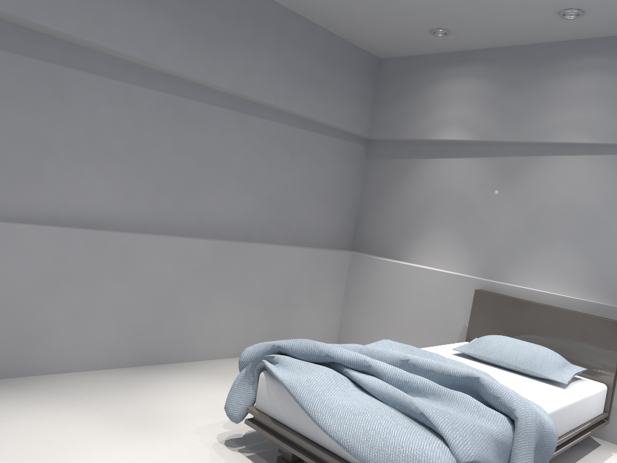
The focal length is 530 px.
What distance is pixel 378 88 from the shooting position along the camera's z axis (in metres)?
5.06

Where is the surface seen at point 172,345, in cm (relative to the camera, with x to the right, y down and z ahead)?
(-97, 81, 379)

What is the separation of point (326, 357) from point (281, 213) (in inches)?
84.1

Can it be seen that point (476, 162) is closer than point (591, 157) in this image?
No

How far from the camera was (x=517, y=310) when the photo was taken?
387cm

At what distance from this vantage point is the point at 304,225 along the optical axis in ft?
15.6

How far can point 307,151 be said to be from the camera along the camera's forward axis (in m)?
4.66

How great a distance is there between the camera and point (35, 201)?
10.3ft

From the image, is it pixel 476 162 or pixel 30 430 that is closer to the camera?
pixel 30 430

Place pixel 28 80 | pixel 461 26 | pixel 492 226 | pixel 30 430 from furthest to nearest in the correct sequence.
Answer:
pixel 492 226
pixel 461 26
pixel 28 80
pixel 30 430

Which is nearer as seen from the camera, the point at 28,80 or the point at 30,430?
the point at 30,430

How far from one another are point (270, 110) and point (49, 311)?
2212 millimetres

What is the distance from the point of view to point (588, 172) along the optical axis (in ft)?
12.5

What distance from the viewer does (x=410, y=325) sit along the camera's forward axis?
4507mm

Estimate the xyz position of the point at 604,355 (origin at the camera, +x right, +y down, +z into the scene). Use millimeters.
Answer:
(1907, 803, 3447)

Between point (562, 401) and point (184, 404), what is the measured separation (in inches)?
82.7

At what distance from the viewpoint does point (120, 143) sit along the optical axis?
347 cm

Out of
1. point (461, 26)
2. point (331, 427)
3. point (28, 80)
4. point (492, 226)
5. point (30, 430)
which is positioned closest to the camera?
point (331, 427)

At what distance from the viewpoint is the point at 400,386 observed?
2.42 m

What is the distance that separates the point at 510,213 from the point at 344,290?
1.60m

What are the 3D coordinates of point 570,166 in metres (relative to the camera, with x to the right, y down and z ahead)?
(1.92, -0.47, 3.90)

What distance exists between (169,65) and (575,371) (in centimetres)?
323

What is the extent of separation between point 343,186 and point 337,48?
124cm
